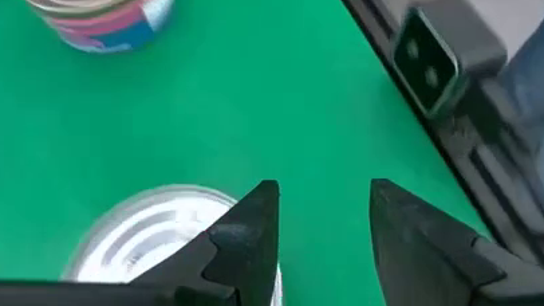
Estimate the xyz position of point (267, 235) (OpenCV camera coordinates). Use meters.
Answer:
(-0.001, 0.015, 0.080)

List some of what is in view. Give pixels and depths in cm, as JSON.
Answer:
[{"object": "black frame rail", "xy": [366, 14], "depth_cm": 25.8}, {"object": "silver-topped tin", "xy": [156, 247], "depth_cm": 17.4}]

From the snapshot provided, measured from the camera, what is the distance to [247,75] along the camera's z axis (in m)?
0.248

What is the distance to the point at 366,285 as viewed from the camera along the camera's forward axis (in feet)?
0.639

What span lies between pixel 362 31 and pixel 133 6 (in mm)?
131

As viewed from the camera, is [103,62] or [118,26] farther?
[103,62]

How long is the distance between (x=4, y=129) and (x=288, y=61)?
164mm

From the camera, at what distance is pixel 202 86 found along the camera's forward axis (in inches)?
9.73

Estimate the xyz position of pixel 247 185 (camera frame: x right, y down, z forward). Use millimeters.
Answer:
(-12, 16, 219)

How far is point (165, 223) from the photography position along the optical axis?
17.6 centimetres

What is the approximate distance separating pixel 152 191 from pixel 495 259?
0.182 metres

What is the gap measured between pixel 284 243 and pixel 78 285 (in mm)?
173

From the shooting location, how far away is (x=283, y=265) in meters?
0.201

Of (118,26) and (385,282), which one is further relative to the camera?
(118,26)

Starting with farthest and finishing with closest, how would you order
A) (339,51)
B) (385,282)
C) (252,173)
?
(339,51) → (252,173) → (385,282)

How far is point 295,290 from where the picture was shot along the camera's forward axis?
0.196 meters

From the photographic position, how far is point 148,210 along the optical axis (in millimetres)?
178

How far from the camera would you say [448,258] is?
67mm
